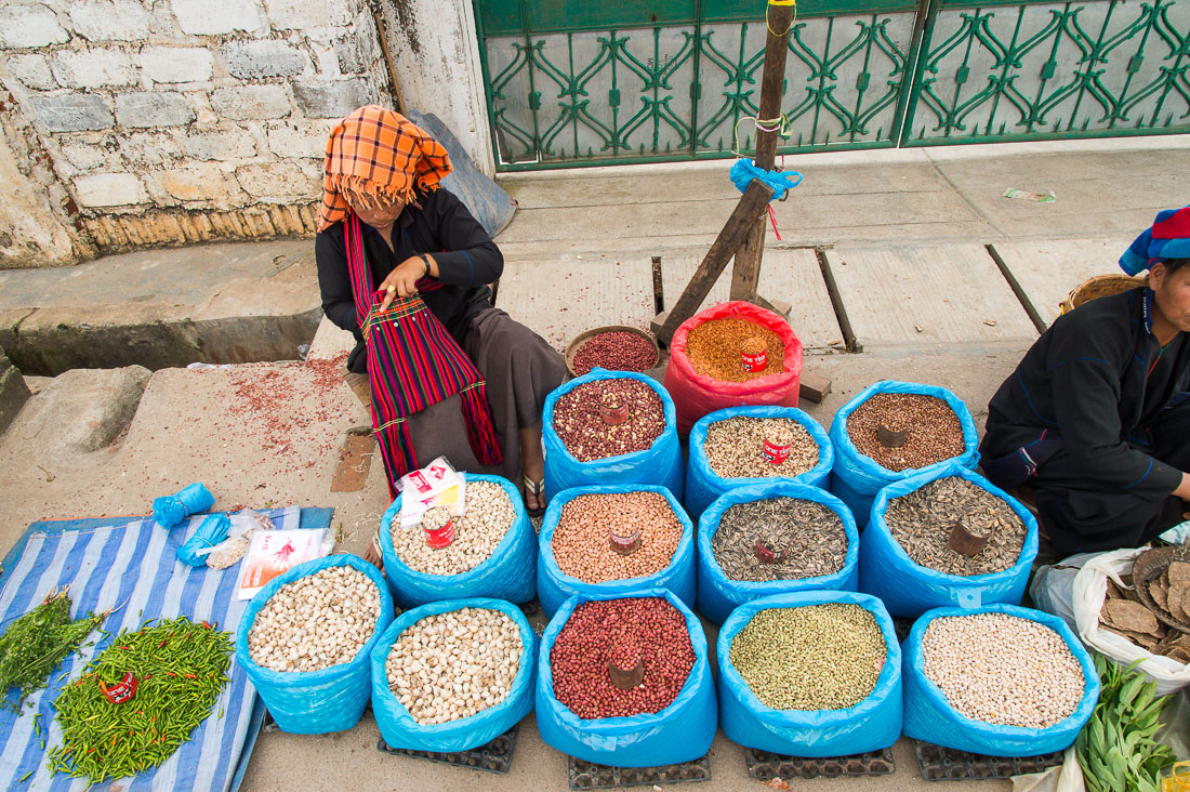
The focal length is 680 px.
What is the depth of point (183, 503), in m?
2.648
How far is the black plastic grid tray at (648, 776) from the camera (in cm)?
191.0
